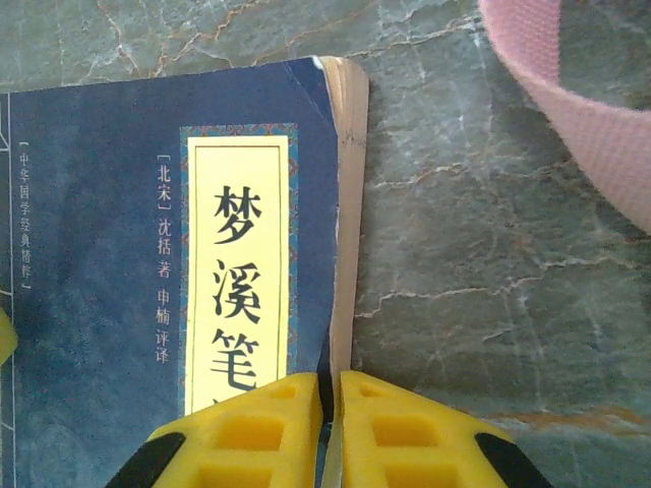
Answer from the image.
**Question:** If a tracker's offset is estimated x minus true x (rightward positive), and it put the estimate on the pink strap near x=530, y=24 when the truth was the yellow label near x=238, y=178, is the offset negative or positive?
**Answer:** positive

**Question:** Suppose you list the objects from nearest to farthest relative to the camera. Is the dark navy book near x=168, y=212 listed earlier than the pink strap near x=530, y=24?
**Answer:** no

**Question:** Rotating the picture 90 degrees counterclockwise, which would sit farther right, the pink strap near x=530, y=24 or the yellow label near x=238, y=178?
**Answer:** the yellow label

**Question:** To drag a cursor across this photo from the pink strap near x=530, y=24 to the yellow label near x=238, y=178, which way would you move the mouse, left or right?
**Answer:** left

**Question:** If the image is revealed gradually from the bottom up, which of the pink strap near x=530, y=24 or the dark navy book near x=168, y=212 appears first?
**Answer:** the dark navy book

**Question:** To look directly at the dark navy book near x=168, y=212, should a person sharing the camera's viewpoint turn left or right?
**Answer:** left

